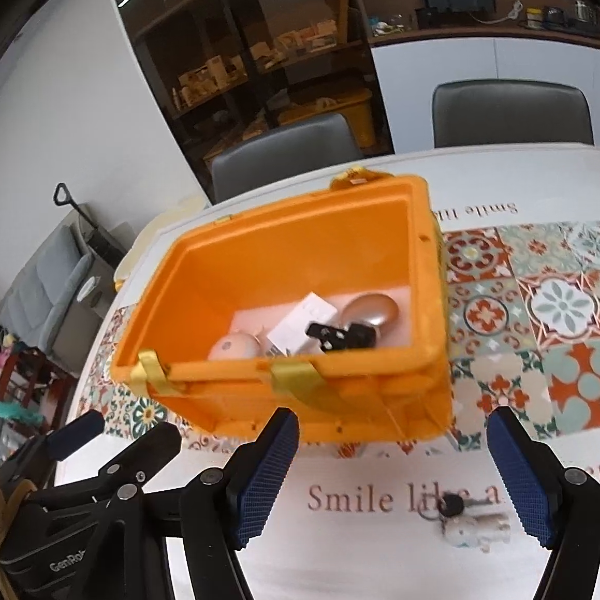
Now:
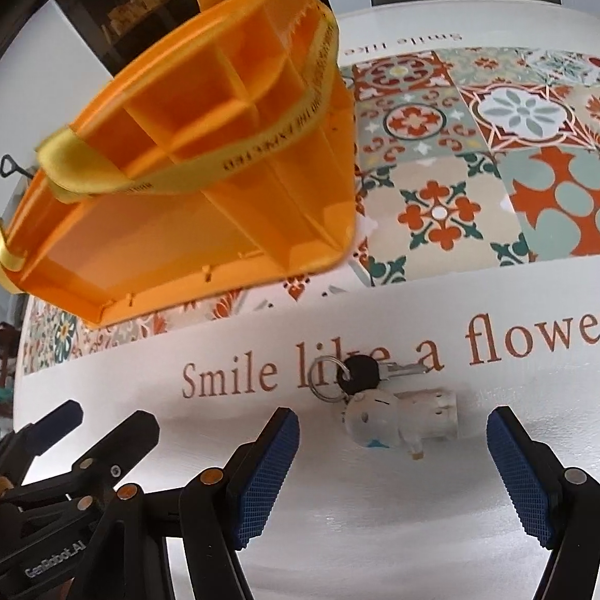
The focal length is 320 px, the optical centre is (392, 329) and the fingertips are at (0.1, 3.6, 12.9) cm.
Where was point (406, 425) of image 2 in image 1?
[481, 535]
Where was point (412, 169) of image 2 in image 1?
[485, 363]
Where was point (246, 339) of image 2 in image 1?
[367, 476]
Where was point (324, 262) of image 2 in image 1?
[431, 435]
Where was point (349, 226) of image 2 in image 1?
[448, 412]
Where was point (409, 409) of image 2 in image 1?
[482, 525]
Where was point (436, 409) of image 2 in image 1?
[498, 526]
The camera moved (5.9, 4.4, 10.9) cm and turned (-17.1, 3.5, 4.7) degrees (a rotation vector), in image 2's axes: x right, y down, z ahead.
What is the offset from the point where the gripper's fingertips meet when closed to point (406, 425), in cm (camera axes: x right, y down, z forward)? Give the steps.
Same point in image 1: (481, 535)
Lens distortion: too large to triangulate
Estimated depth ≈ 13.2 cm
Right of the camera = (x − centre x) × depth / focal length = (406 − 392) × 13.2 / 320 = 0.6 cm
Down from the camera = (y − centre y) × depth / focal length = (425 − 329) × 13.2 / 320 = 4.0 cm
Offset = (right, down, depth) − fingertips = (0.6, 4.0, 13.2) − (0.1, 3.6, 12.9) = (0.5, 0.4, 0.3) cm
Between the fingers? yes
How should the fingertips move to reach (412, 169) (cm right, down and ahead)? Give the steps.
Same point in image 1: (485, 363)
Lens distortion: too large to triangulate
Estimated depth ≈ 20.0 cm
Right of the camera ≈ 1.3 cm
Down from the camera ≈ -11.0 cm
Offset = (right, down, depth) − fingertips = (1.3, -11.0, 20.0) − (0.1, 3.6, 12.9) = (1.2, -14.6, 7.1) cm
Between the fingers? no
